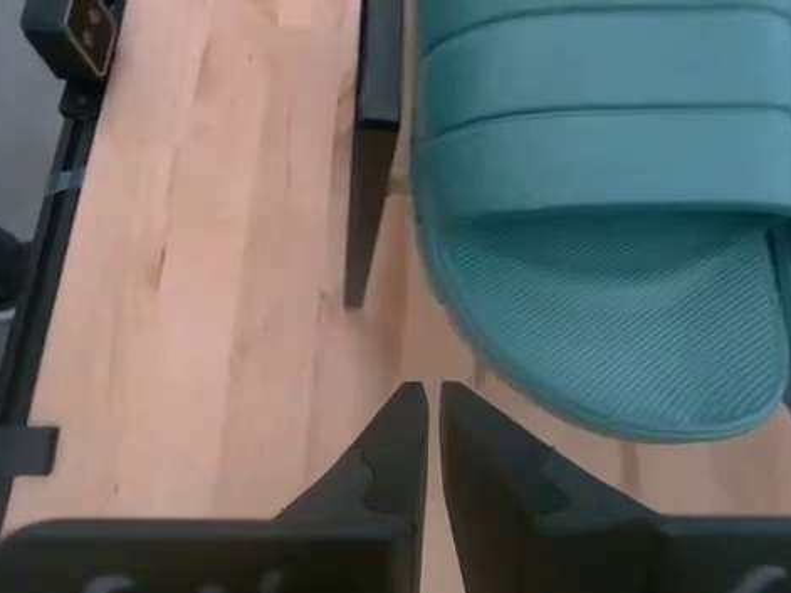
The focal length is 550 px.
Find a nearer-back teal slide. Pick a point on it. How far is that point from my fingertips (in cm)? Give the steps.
Where the fingertips would meet: pixel (440, 398), depth ≈ 10.9 cm
Nearer-back teal slide: pixel (610, 173), depth ≈ 12.6 cm
Forward = object depth - fingertip depth = 12.6 - 10.9 = 1.7 cm
Right of the fingertips ≈ 4.1 cm
Down from the fingertips ≈ -4.9 cm
Straight-line distance = √(forward² + right² + down²) = √(1.7² + 4.1² + (-4.9)²) = 6.6 cm
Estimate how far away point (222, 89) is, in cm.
35.2
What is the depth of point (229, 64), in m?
0.358
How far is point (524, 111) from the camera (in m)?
0.130
